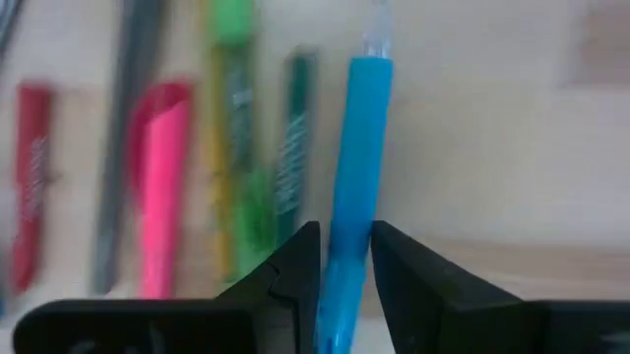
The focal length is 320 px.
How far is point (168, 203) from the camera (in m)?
0.111
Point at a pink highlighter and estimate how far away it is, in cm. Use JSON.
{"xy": [160, 123], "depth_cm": 10.2}
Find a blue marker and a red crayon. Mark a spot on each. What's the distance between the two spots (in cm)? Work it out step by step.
Blue marker: at (370, 65), depth ≈ 9.3 cm
Red crayon: at (33, 91), depth ≈ 11.0 cm
Offset in the image plane ≈ 11.3 cm
Depth offset = 11.0 - 9.3 = 1.7 cm
Straight-line distance = sqrt(offset in the image plane^2 + depth offset^2) = sqrt(11.3^2 + 1.7^2) = 11.4 cm
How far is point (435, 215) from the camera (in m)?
0.113
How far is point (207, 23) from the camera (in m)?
0.099
